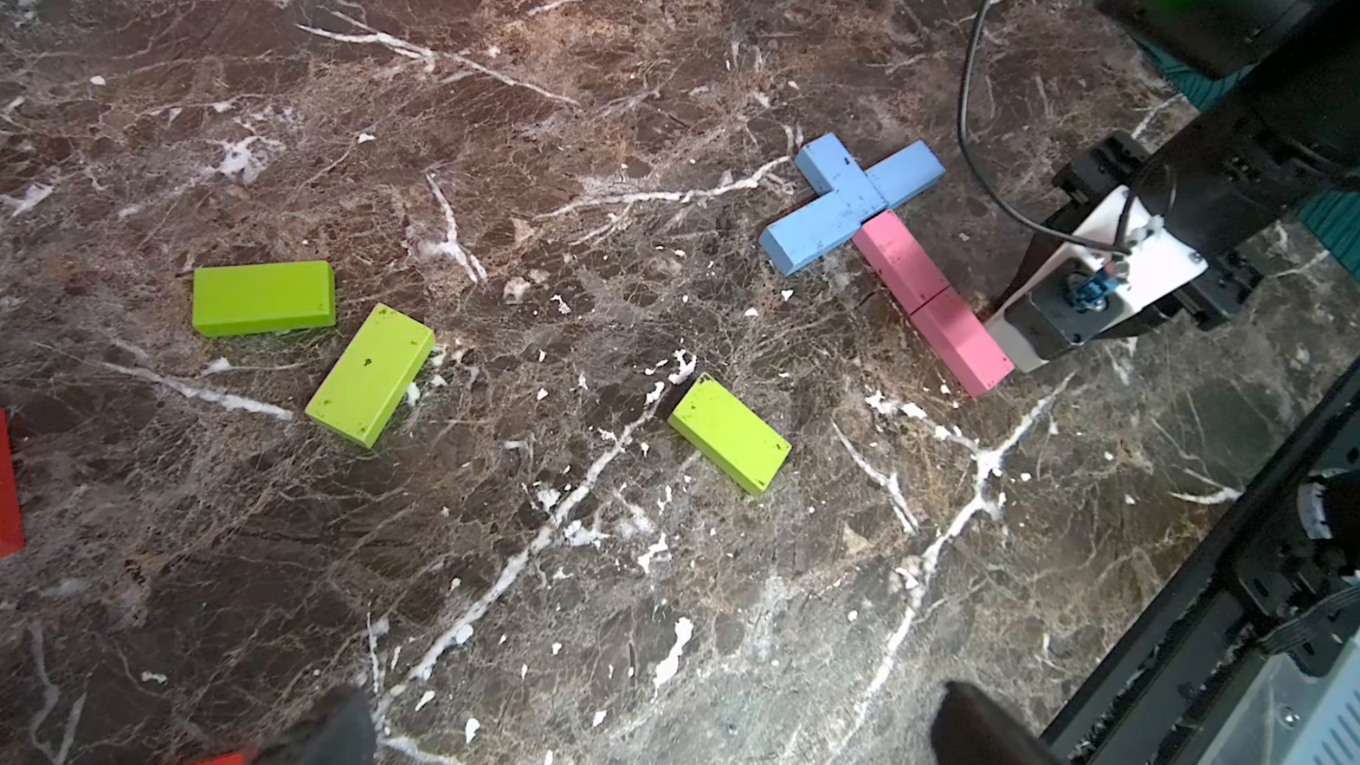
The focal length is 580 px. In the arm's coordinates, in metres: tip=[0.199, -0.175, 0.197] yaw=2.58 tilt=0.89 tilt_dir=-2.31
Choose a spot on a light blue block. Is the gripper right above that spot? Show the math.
Light blue block: at (910, 171)
Going straight down, the gripper lands at: (563, 673)
Error right in the picture: about 0.219 m
Error up in the picture: about 0.290 m
Picture right, in the arm's axes = (cos(yaw), sin(yaw)) = (cos(2.58), sin(2.58)) = (-0.846, 0.533)
Picture up, in the arm's axes = (-sin(yaw), cos(yaw)) = (-0.533, -0.846)
Move = error right * picture right + error up * picture up = 0.219 * (-0.846, 0.533) + 0.290 * (-0.533, -0.846) = (-0.340, -0.129) m
New position = tip + move = (0.199, -0.175) + (-0.340, -0.129) = (-0.141, -0.304) m
Length of the move = sqrt((-0.340)^2 + (-0.129)^2) = 0.364 m
Lined up (within 0.02 m)? 0.364 >= 0.02, so no
